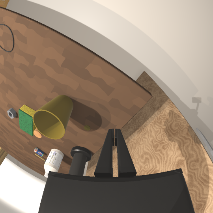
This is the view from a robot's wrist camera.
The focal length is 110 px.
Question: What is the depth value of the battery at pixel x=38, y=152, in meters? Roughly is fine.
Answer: 0.47 m

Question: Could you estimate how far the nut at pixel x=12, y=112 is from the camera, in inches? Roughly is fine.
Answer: 14 in

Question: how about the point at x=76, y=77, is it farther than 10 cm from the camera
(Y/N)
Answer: Y

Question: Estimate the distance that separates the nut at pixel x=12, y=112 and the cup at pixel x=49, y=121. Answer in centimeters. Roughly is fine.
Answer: 23 cm

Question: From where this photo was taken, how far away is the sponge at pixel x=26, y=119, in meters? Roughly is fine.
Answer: 0.33 m

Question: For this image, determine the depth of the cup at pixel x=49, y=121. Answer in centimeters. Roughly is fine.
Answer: 30 cm

